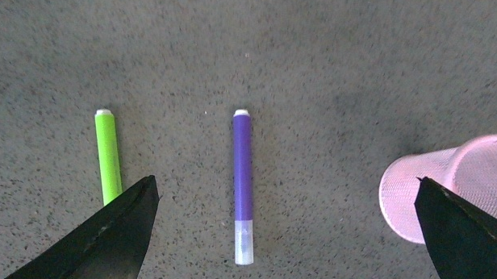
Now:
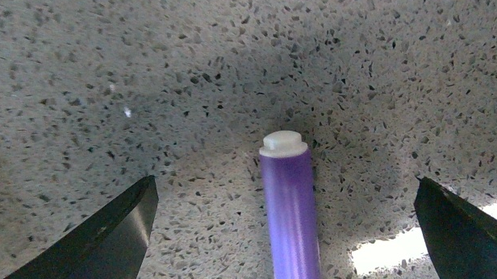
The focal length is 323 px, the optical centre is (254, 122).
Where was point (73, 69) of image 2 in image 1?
[174, 83]
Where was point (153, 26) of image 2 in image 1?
[203, 74]
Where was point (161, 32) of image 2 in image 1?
[205, 76]
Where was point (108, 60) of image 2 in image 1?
[186, 82]
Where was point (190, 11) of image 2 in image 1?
[215, 71]
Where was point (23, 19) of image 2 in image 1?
[161, 67]
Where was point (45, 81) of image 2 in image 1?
[164, 86]
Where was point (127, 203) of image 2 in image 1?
on the gripper
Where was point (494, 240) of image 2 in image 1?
on the gripper
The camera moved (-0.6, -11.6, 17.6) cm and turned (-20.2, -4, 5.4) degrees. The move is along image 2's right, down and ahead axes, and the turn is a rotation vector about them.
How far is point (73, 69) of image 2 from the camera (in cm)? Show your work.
Same point in image 1: (174, 83)
Lens distortion: small
Corrected for the turn = (174, 83) rotated by (20.2, 4, -5.4) degrees = (181, -33)
Shift in x = 181 - 73 = 108 px
Pixels from centre = 181 - 254 = -73 px
Depth = (focal length * move right - pixels from centre * move ahead) / shift = (323 * (-0.6) - (-73) * 17.6) / 108 = (-193.8 - (-1284.8)) / 108 = 1091 / 108 = 10.1 cm
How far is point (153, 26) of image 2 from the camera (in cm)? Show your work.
Same point in image 1: (203, 74)
Lens distortion: small
Corrected for the turn = (203, 74) rotated by (20.2, 4, -5.4) degrees = (211, -48)
Shift in y = -48 - 26 = -74 px
Pixels from centre = -48 - 122 = -170 px
Depth = (focal length * move down - pixels from centre * move ahead) / shift = (323 * (-11.6) - (-170) * 17.6) / (-74) = (-3746.8 - (-2992)) / (-74) = -754.8 / (-74) = 10.2 cm
